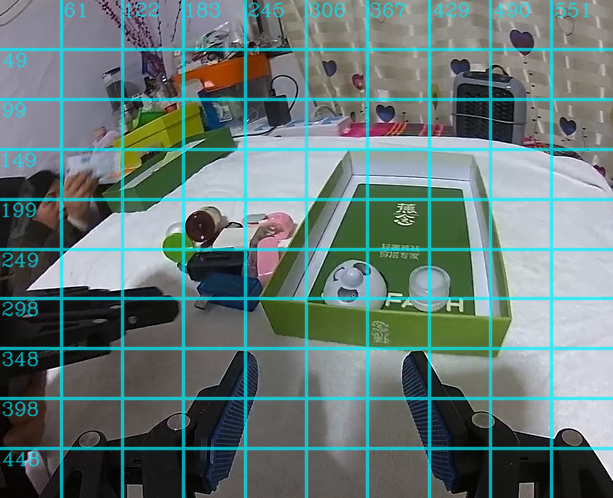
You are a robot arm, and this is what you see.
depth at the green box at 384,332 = 17cm
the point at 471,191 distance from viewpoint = 31cm
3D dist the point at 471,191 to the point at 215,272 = 27cm
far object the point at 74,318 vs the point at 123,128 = The point at 123,128
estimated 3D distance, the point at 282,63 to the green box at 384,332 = 96cm
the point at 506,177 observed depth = 33cm
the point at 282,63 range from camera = 88cm
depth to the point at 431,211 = 29cm
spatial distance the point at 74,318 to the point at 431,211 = 30cm
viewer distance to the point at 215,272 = 27cm
